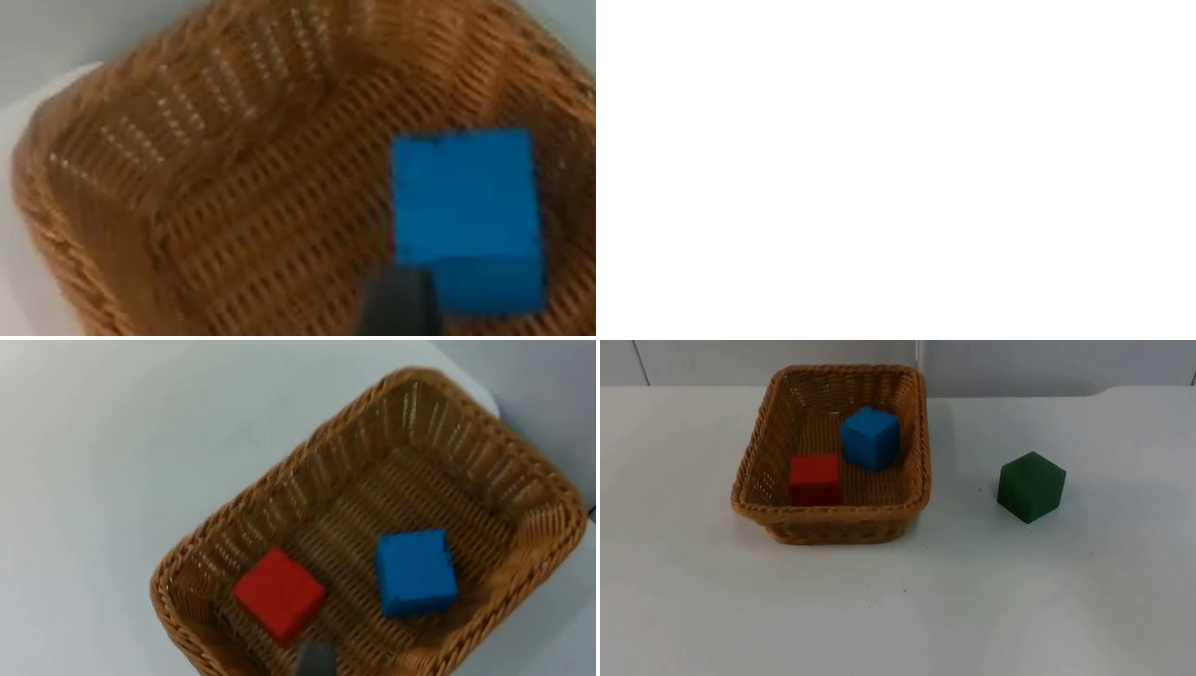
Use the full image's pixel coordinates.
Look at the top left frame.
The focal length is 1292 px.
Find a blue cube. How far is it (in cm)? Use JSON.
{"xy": [467, 216], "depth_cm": 44.8}
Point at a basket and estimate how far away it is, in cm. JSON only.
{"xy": [176, 168], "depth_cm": 52.9}
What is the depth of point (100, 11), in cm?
58.0
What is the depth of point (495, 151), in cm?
46.1
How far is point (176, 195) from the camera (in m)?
0.527
